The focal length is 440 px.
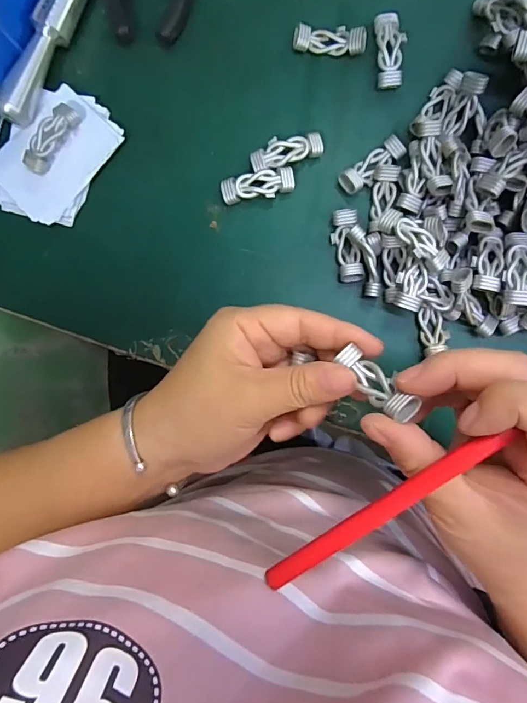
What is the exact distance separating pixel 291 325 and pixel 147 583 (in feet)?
0.41

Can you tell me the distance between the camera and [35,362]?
1073 millimetres

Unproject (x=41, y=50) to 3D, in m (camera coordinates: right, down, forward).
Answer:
(-0.139, -0.190, 0.272)

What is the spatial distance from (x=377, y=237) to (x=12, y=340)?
1.07 m

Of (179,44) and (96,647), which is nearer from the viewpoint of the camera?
(96,647)

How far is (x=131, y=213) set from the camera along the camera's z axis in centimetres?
28.9

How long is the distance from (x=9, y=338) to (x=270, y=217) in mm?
1022

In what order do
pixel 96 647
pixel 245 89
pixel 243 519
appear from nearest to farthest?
pixel 96 647 → pixel 243 519 → pixel 245 89

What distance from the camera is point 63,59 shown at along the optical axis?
287mm

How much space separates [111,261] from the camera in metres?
0.29

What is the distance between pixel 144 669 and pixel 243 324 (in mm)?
140

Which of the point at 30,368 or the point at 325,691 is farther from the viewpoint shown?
the point at 30,368

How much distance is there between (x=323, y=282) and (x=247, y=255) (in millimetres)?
53

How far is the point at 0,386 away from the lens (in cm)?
111.0

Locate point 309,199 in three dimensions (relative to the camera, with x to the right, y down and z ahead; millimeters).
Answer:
(30, -99, 280)

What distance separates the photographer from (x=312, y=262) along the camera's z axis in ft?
0.92

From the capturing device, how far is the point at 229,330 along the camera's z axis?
0.719 ft

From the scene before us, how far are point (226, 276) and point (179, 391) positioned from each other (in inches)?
3.95

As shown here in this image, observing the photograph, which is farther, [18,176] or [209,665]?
[18,176]

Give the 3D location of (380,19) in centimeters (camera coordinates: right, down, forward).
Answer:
(7.3, -20.8, 26.4)

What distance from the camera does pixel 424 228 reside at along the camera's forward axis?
0.25m

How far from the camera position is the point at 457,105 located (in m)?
0.26

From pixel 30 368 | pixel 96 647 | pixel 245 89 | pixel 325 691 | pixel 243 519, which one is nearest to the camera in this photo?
pixel 96 647
